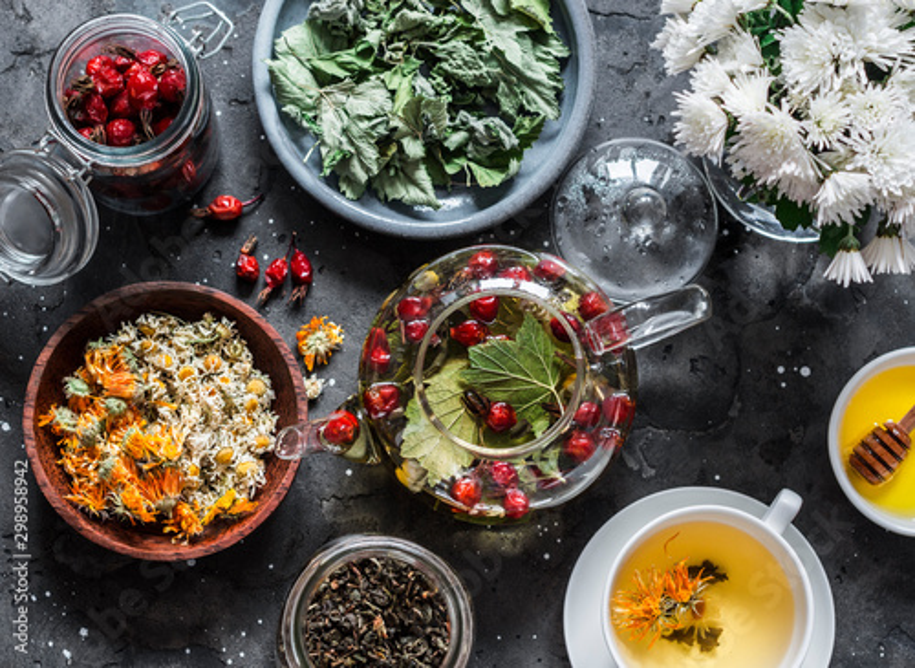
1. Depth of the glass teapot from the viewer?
62.8cm, roughly.
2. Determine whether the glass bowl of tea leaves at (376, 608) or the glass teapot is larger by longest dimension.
It'd be the glass teapot.
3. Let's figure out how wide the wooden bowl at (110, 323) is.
Close to 13.5cm.
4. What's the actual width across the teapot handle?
The teapot handle: about 1.9cm.
